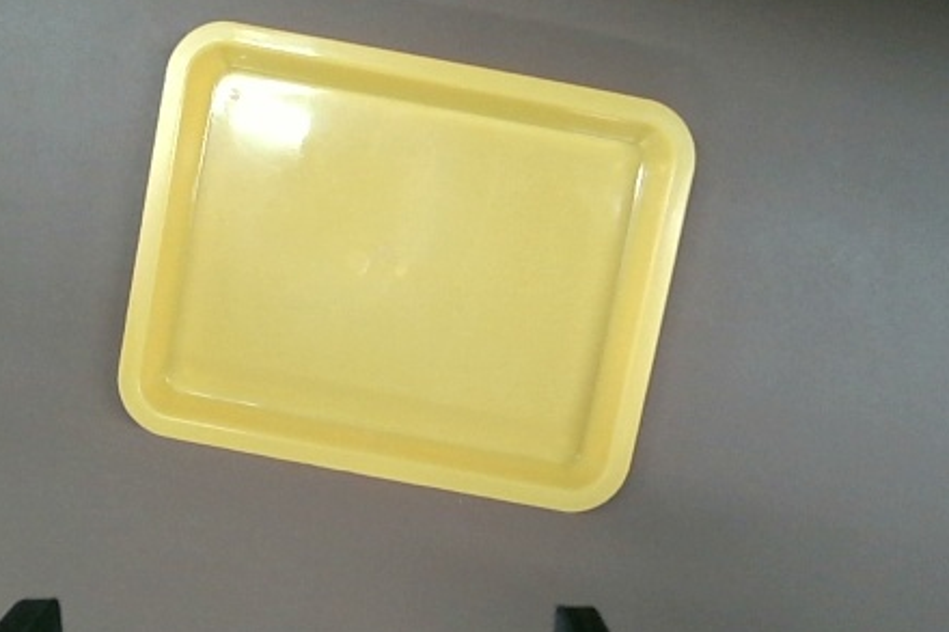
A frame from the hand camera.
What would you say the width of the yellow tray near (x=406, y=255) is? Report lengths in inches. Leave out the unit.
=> 13.3
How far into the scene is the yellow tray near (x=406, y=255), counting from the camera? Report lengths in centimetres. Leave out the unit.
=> 55.3
